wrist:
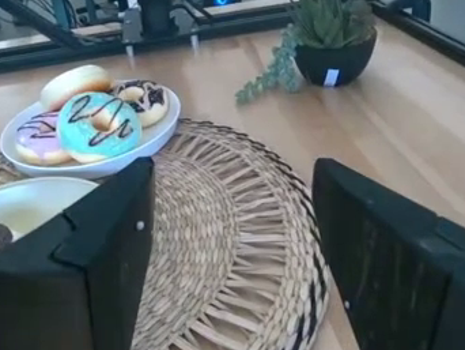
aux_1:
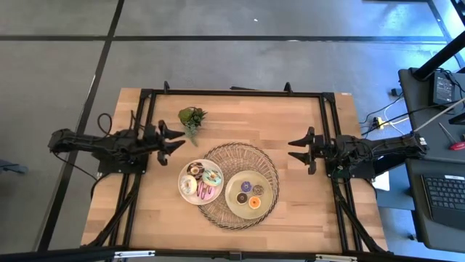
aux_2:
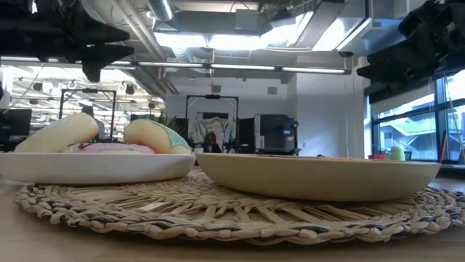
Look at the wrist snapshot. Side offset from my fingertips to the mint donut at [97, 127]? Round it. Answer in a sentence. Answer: The left-right offset of the mint donut at [97, 127] with respect to the end effector is 0.10 meters to the left.
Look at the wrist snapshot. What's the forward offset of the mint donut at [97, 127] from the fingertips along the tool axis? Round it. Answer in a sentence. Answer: The forward offset of the mint donut at [97, 127] from the gripper's fingertips along the approach axis is 0.30 meters.
